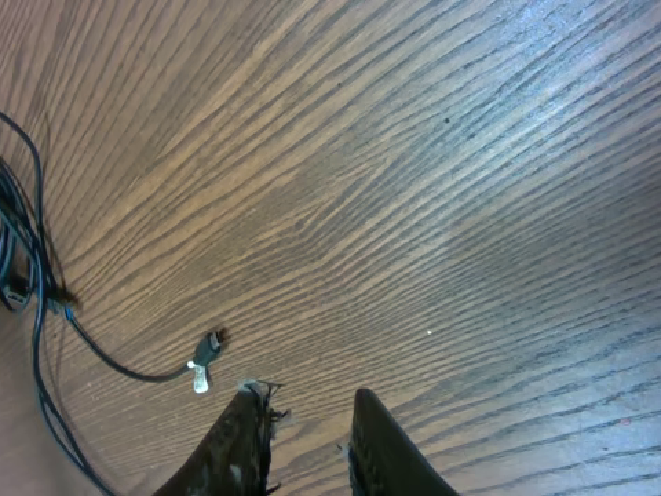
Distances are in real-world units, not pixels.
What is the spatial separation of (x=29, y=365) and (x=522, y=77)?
0.441 meters

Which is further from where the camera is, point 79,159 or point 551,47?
point 79,159

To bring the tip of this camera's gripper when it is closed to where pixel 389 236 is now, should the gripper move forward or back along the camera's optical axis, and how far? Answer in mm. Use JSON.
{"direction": "forward", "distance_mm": 91}

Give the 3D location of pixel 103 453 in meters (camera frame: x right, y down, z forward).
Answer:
(-0.188, 0.170, 0.362)

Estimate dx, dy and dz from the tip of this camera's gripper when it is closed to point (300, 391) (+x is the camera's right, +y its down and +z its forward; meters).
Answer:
(-0.013, 0.041, 0.139)

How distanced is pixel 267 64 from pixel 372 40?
4.9 centimetres

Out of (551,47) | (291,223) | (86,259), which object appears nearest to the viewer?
(551,47)

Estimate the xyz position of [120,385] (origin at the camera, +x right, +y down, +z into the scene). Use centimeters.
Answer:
(-15.3, 10.0, 32.0)

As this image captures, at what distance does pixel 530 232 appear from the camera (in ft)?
0.519

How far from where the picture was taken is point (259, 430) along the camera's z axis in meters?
0.074

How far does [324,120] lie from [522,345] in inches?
4.64

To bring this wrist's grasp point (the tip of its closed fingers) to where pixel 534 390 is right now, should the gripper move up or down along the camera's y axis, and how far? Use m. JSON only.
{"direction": "down", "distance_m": 0.020}

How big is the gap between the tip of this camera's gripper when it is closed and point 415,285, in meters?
0.100

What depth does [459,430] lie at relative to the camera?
19.3 centimetres

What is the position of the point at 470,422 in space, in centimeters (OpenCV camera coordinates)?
(5.9, 7.3, 19.0)

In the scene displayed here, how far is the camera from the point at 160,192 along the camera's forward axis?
0.806 feet

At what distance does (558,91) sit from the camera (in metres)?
0.143

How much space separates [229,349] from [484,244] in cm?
15.4

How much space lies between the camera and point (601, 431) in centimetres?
16.5

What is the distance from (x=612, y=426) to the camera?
163mm

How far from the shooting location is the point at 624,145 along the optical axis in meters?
0.139

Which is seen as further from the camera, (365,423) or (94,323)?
(94,323)

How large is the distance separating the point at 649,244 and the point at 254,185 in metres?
0.156

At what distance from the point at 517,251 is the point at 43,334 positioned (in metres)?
0.369

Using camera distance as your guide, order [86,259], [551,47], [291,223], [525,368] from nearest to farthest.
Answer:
[551,47] < [525,368] < [291,223] < [86,259]

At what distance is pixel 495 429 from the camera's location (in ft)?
0.608

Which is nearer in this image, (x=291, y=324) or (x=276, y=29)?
(x=276, y=29)
